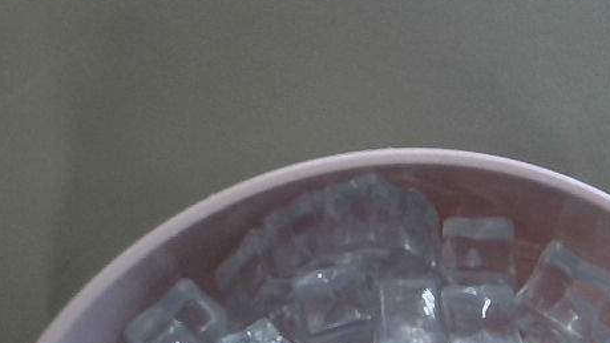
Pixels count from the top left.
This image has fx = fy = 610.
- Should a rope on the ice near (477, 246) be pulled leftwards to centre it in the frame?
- yes
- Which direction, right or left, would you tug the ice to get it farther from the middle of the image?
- right
